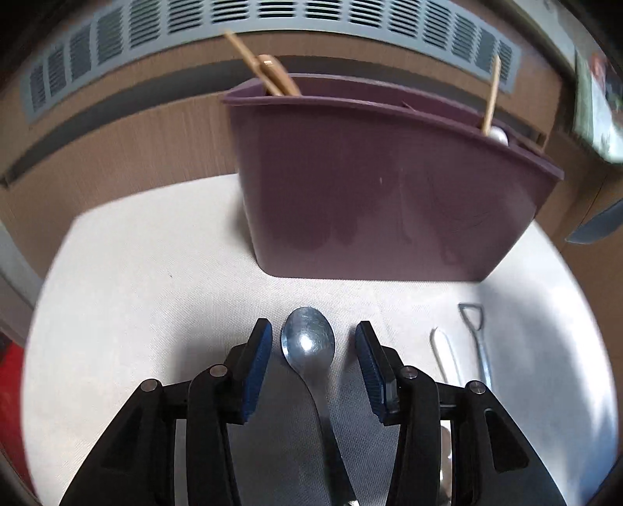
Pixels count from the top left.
<question>Work out how far the surface at 510,289 is from the surface at 408,379. Tell me briefly.</question>
<answer>Around 15.5 centimetres.</answer>
<question>distance from camera to the surface at 421,284? Tell me briefly.</question>
<answer>Approximately 15.0 centimetres.</answer>
<question>Locate a metal spoon with one point.</question>
<answer>310,343</answer>
